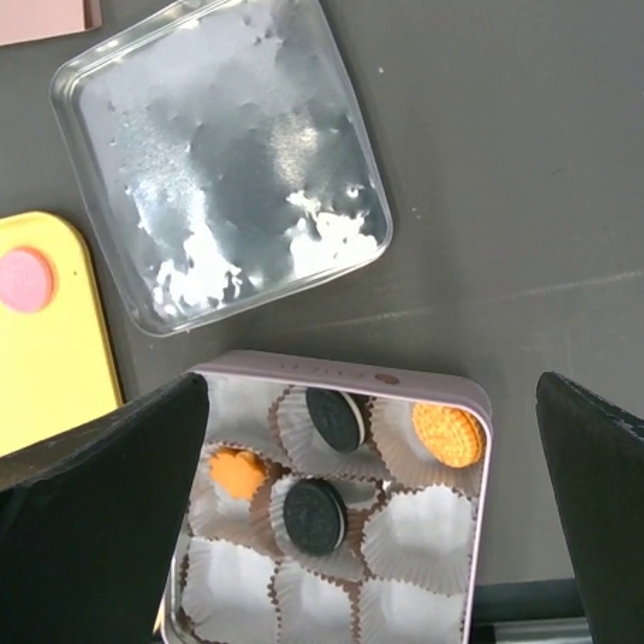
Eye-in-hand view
Prompt: How far is the black round cookie at 314,506 in front of your fingers, counting only the direction they point? Round it.
Response: Approx. 4 cm

Prompt: How much does the wrist need to advance for the fingertips to be even with the lid? Round it.
Response: Approx. 23 cm

Prompt: Would you say the lid is left or right of the gripper?
Response: Left

Prompt: What side-to-side motion aligns the claw with the black round cookie at 314,506? Round it.
Response: 4 cm to the left

